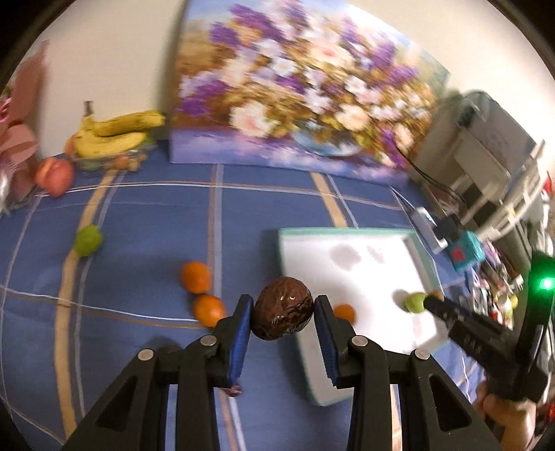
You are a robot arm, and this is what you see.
Q: Looking at this photo, what's the depth of the white tray at x=350, y=239? Tell me briefly.
A: Maybe 34.6 centimetres.
Q: To pick up the dark brown wrinkled fruit at x=282, y=306, how wide is it across? Answer in a sentence.
A: My estimate is 3.1 centimetres.
Q: Determine whether the dark brown wrinkled fruit at x=282, y=306 or the flower painting at x=298, y=103 is closer to the camera. Answer in a sentence.
A: It looks like the dark brown wrinkled fruit is nearer.
